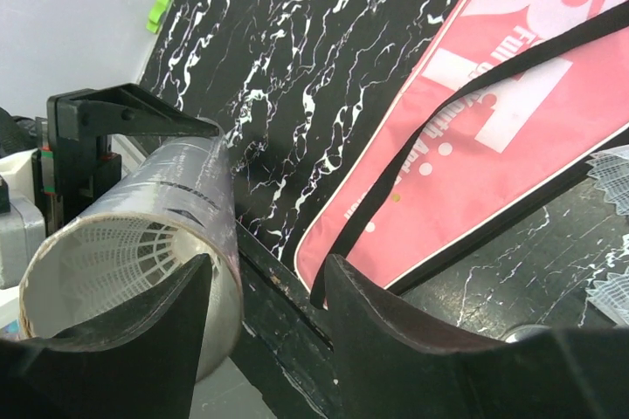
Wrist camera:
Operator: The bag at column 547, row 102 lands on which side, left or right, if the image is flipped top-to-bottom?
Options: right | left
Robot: right
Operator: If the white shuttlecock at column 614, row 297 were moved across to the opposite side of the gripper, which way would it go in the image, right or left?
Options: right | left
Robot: left
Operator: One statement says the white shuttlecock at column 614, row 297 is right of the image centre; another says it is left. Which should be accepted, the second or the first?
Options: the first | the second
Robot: the first
